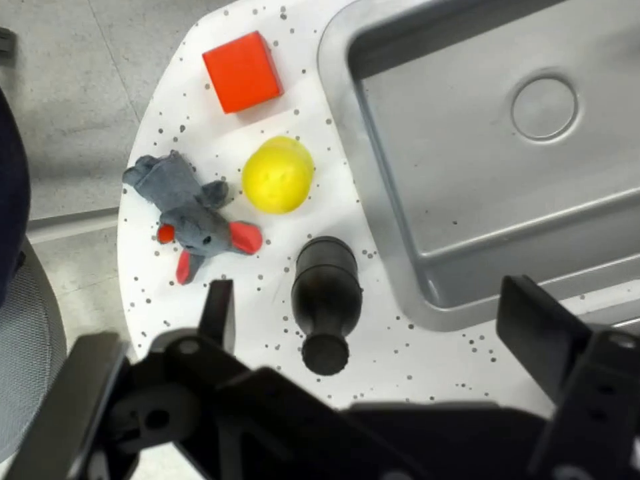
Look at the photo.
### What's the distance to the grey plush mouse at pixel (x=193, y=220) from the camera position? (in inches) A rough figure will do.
10 inches

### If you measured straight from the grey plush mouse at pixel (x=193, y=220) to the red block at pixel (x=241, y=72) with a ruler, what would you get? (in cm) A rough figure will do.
8 centimeters

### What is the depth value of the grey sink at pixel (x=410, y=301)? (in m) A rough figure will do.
0.28 meters

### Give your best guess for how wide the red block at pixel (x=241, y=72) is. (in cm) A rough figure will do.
3 centimeters

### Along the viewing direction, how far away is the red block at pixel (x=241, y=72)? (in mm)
231 millimeters

